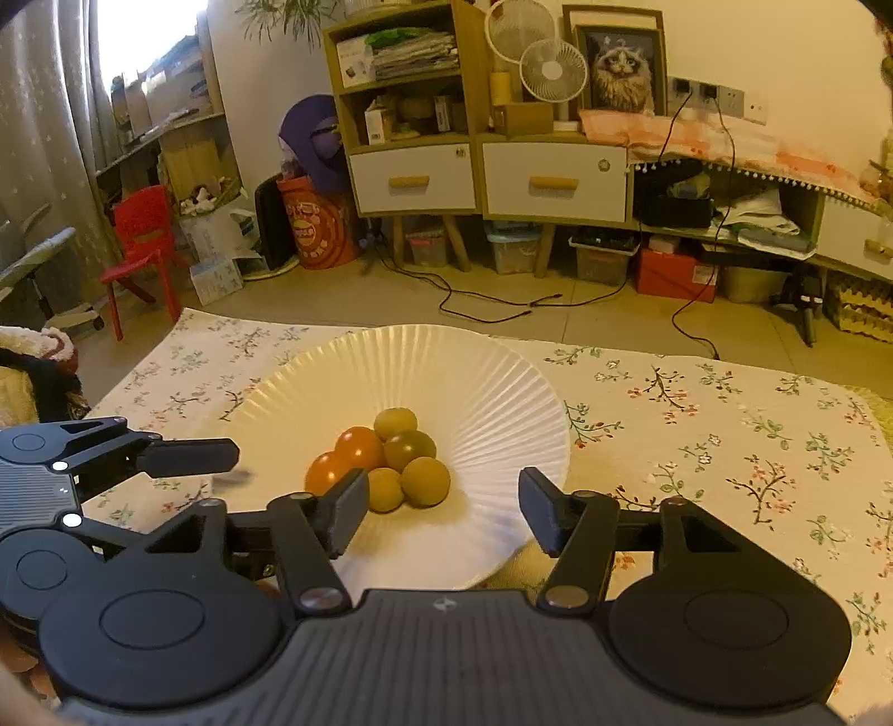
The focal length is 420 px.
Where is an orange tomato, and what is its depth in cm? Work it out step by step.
Position in the image: (358, 444)
Endpoints: (337, 440), (384, 455)
Size in pixels = √((384 - 337)² + (455 - 440)²) = 49 px
Actual size ≈ 2.9 cm
Distance = focal length × actual size / size in pixels = 420 × 2.9 / 49 = 24.9 cm
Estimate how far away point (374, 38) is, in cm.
80.5
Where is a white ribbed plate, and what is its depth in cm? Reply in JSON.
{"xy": [491, 414], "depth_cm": 26.0}
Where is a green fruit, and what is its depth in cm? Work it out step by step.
Position in the image: (404, 447)
Endpoints: (385, 458), (430, 438)
Size in pixels = √((430 - 385)² + (458 - 438)²) = 49 px
Actual size ≈ 2.9 cm
Distance = focal length × actual size / size in pixels = 420 × 2.9 / 49 = 24.9 cm
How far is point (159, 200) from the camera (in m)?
1.24
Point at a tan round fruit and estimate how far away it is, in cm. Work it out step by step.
Position in the image: (426, 477)
Endpoints: (400, 481), (450, 481)
Size in pixels = 450 - 400 = 50 px
Actual size ≈ 2.7 cm
Distance = focal length × actual size / size in pixels = 420 × 2.7 / 50 = 22.7 cm
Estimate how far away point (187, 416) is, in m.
0.33
